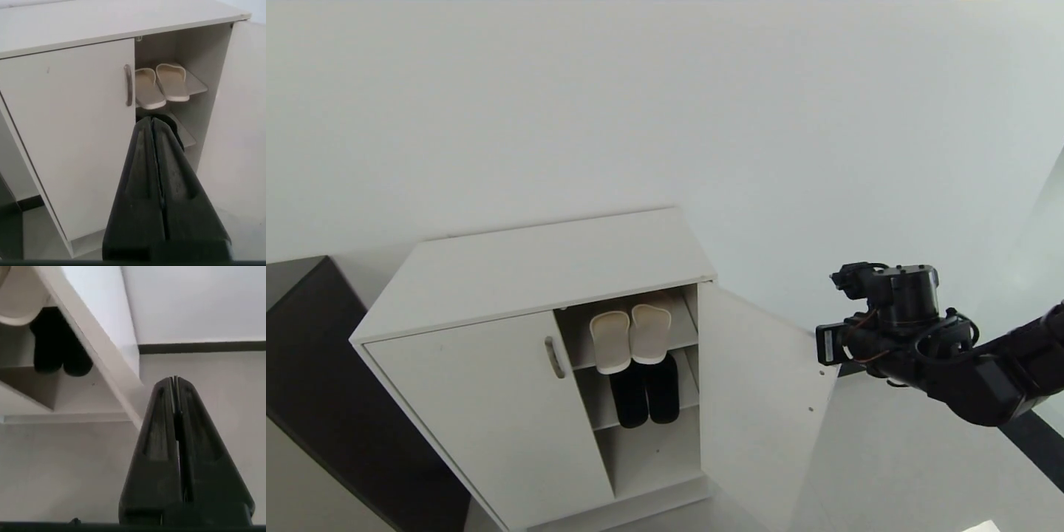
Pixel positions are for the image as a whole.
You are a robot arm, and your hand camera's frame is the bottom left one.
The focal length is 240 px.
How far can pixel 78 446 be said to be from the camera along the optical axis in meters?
0.984

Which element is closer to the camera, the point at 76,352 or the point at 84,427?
the point at 76,352

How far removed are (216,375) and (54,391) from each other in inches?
25.53

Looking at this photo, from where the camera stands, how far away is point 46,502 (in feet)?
3.140

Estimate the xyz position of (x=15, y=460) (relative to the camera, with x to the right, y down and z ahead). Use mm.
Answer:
(-468, 248, 1013)

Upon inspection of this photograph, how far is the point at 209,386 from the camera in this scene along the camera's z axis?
0.984 m

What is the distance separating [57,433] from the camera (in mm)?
1011

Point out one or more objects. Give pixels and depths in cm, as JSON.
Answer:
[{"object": "black slippers", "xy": [57, 347], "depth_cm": 65.2}]

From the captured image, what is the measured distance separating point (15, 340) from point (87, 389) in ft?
0.930

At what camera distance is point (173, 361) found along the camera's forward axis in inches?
40.61

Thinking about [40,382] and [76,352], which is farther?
[40,382]

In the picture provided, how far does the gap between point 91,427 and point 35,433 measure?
23.6 centimetres

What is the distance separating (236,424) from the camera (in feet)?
3.061

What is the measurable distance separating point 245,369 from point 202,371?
0.185m

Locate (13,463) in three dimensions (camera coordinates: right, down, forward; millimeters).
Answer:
(-476, 257, 1012)

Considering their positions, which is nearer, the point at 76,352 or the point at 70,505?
the point at 76,352

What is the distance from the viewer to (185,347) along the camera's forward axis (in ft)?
3.313

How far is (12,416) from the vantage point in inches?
40.95
